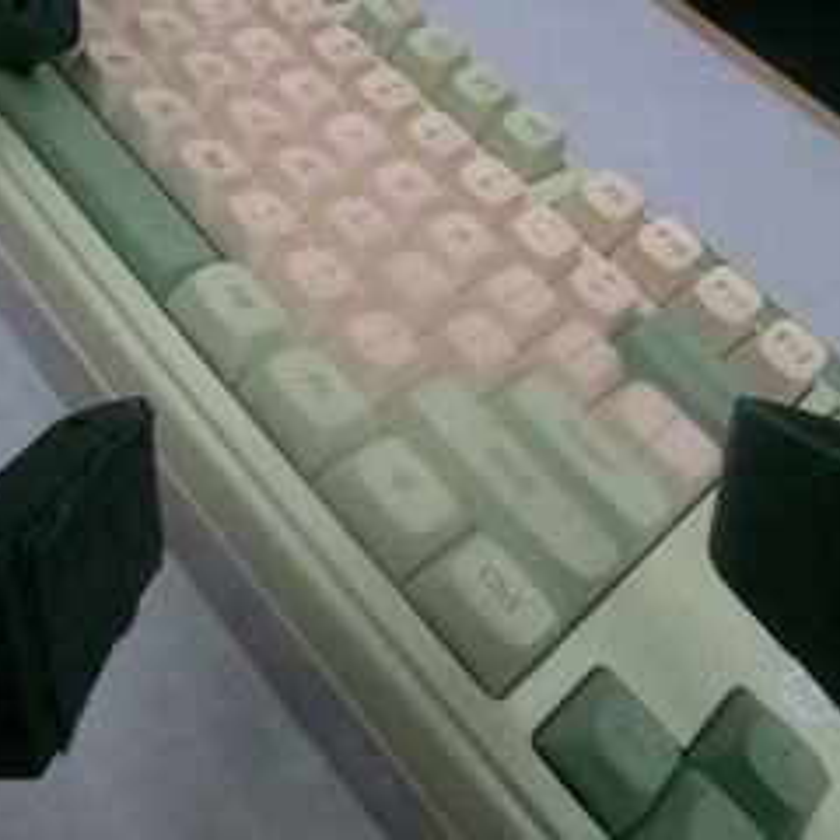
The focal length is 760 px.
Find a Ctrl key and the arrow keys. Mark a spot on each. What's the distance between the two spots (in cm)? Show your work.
Ctrl key: at (488, 596), depth ≈ 12.2 cm
Arrow keys: at (666, 743), depth ≈ 11.7 cm
Difference in the image plane ≈ 3.4 cm
Depth difference = 12.2 - 11.7 = 0.5 cm
Total distance = sqrt(difference in the image plane^2 + depth difference^2) = sqrt(3.4^2 + 0.5^2) = 3.4 cm
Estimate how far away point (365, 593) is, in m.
0.124
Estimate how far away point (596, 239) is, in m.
0.190
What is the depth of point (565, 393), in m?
0.153
